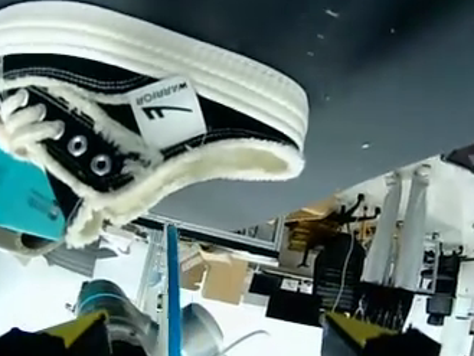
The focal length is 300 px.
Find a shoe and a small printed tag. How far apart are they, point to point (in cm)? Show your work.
Shoe: at (131, 111), depth ≈ 15.3 cm
Small printed tag: at (167, 108), depth ≈ 15.1 cm
Offset in the image plane ≈ 2.0 cm
Depth offset = 15.3 − 15.1 = 0.2 cm
Distance = √(offset in the image plane² + depth offset²) = √(2.0² + 0.2²) = 2.0 cm
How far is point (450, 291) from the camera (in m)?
2.863
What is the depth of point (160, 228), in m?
1.467
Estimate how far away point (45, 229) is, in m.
0.625
